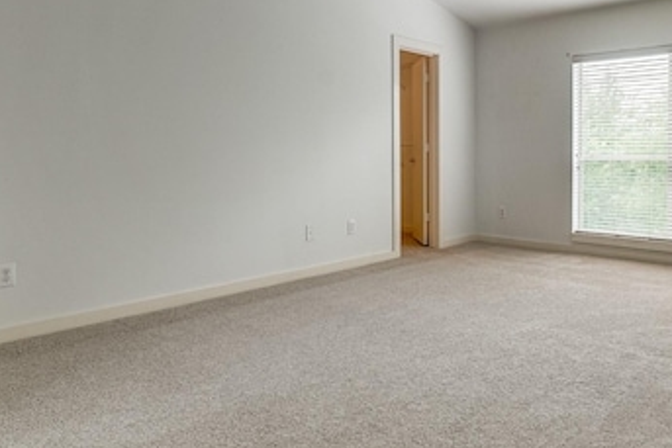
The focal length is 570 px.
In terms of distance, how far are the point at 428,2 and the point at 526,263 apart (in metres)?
2.81

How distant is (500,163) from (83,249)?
166 inches

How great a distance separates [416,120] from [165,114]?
3306 mm

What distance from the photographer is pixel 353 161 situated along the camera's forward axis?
5.15 metres

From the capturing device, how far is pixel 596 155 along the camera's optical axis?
5362 mm

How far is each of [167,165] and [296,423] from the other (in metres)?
2.31

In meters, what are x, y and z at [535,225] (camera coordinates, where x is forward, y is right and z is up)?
(5.92, 2.15, -0.02)

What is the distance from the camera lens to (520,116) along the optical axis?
5.94 m

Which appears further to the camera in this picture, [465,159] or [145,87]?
[465,159]

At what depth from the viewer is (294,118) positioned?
15.4ft

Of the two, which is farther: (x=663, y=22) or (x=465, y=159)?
(x=465, y=159)

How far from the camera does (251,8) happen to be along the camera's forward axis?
433 cm

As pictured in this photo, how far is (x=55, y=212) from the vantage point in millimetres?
3610

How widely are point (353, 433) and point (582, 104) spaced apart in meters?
4.51

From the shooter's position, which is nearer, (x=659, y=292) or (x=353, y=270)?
(x=659, y=292)

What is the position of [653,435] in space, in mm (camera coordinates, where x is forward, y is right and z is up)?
(1968, 1133, -751)

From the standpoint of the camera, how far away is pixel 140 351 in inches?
128

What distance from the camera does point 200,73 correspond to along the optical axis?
13.5 feet

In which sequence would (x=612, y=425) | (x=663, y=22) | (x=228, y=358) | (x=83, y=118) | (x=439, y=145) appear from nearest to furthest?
(x=612, y=425)
(x=228, y=358)
(x=83, y=118)
(x=663, y=22)
(x=439, y=145)

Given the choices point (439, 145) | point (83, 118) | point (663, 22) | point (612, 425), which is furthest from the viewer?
point (439, 145)

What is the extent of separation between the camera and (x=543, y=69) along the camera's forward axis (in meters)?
5.65

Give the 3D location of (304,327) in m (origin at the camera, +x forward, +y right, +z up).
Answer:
(3.51, -0.16, -0.60)

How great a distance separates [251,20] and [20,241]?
2.13 metres
